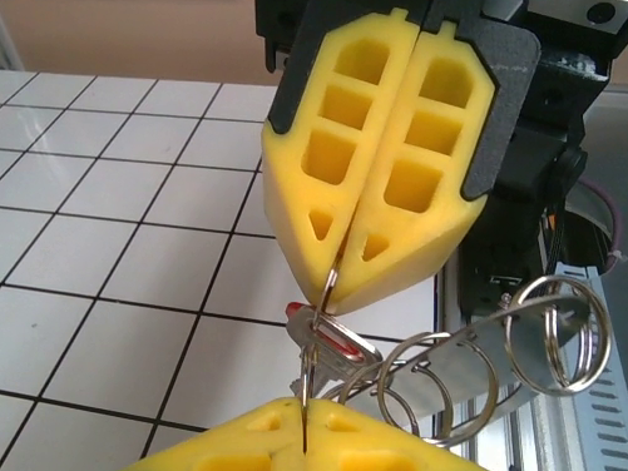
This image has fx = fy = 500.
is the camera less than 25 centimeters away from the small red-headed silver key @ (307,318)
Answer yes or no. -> yes
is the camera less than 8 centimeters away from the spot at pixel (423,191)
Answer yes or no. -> no
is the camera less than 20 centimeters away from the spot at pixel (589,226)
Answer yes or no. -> no
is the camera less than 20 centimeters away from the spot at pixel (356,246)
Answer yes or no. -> yes
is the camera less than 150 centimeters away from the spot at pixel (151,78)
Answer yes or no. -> yes
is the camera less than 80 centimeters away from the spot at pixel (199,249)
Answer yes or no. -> yes
